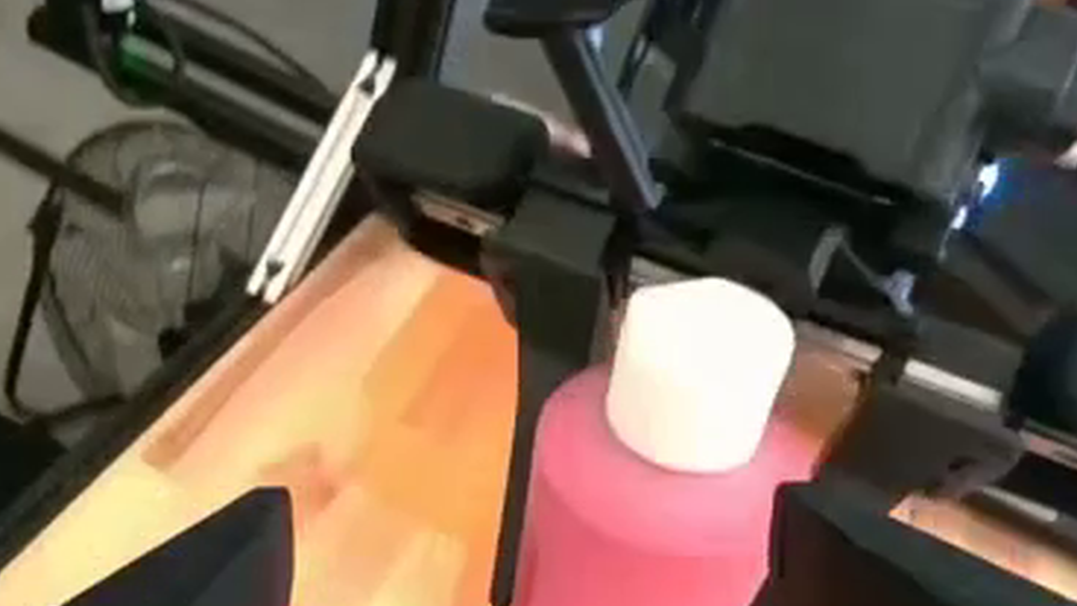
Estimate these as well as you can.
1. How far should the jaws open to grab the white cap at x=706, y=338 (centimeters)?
Just about 2.6 cm.
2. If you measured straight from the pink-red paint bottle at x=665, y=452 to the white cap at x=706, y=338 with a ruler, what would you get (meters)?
I'd say 0.020 m.
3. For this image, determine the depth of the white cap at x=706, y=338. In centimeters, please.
15.0 cm.
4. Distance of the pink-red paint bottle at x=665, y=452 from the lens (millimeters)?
That's 155 mm.
